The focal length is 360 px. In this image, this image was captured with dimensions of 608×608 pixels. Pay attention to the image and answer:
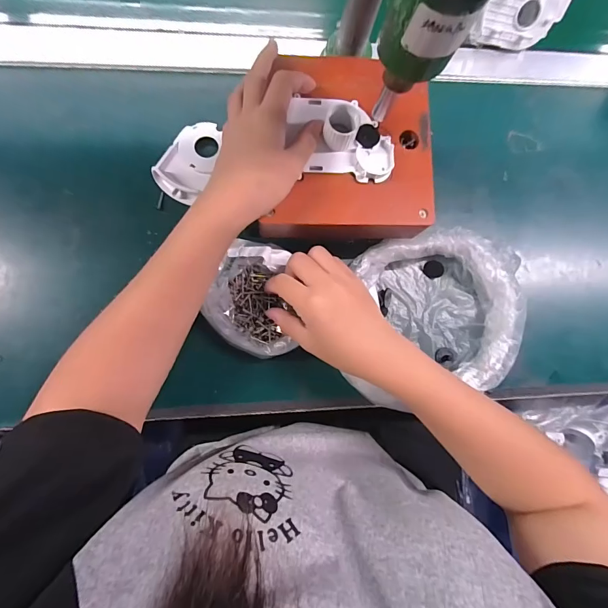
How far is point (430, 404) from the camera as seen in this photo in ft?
0.993

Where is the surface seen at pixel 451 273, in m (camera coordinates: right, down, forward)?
(0.154, -0.032, 0.381)

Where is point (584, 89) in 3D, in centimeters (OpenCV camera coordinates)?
(33.2, -25.3, 43.2)

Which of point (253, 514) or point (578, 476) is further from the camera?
point (578, 476)

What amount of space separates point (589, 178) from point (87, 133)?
1.777ft

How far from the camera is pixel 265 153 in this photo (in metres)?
0.264

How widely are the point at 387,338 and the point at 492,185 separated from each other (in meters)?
0.237

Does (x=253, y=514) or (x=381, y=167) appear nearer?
(x=253, y=514)

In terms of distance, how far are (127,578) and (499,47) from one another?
572 mm

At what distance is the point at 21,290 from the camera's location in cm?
34.0

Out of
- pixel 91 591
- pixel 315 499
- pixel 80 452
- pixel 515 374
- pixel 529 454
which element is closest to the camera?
pixel 91 591

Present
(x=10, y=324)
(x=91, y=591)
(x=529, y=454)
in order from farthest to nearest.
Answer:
(x=10, y=324) > (x=529, y=454) > (x=91, y=591)

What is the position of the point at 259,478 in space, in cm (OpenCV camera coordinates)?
(-3.2, 12.5, 26.1)

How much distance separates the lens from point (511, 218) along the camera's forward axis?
400mm

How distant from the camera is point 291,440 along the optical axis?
0.346 meters

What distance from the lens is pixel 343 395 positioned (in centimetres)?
35.8

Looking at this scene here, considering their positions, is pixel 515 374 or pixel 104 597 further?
pixel 515 374

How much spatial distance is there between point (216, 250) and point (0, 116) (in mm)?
276

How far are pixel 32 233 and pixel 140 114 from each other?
0.544 feet

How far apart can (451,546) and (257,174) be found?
0.934 ft

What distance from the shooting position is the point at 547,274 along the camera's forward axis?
0.396m

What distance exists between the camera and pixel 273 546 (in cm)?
22.6

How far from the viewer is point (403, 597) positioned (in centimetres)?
21.2
